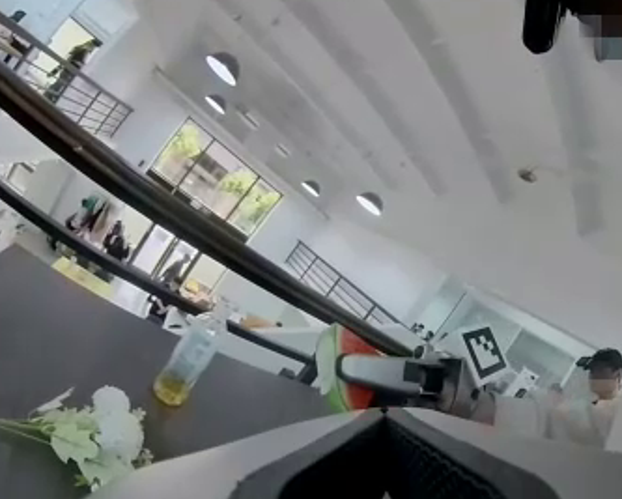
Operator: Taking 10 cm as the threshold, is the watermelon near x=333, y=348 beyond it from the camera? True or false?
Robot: true
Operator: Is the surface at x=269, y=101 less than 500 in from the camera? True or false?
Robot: true
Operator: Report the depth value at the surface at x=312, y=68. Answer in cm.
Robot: It's roughly 421.2 cm from the lens.
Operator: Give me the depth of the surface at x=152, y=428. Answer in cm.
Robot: About 39.2 cm from the camera.
